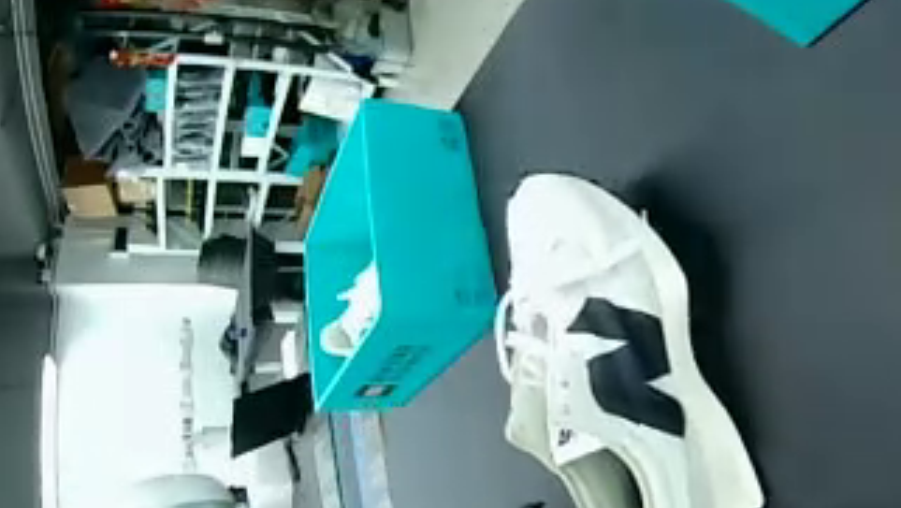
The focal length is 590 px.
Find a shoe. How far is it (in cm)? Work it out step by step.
Pixel: (590, 318)
Endpoints: (511, 411), (690, 345)
Size in pixels = √((690 - 511)² + (411 - 345)²) = 191 px
Real size ≈ 11.8 cm
Distance = focal length · real size / size in pixels = 590 · 11.8 / 191 = 36.5 cm
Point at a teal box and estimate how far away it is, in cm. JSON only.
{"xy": [399, 211], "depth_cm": 63.5}
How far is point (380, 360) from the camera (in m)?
0.707
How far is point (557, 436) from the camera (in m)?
0.336
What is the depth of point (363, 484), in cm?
129.6
